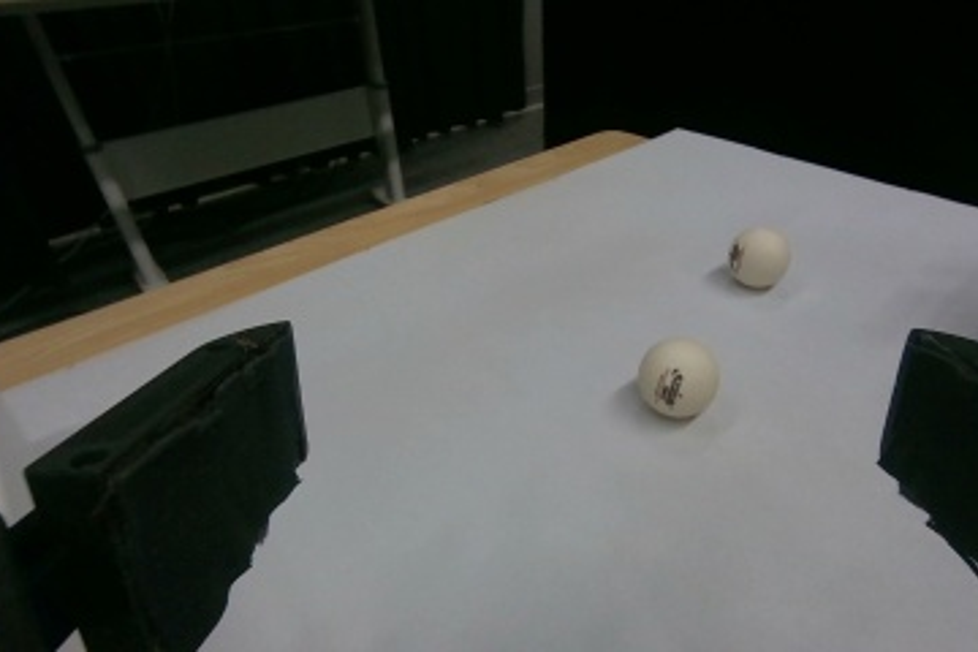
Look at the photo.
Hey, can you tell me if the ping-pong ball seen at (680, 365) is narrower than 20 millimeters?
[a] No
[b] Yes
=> a
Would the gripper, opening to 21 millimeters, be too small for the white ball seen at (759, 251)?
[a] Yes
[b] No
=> a
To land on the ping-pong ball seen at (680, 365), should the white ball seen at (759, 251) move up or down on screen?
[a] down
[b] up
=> a
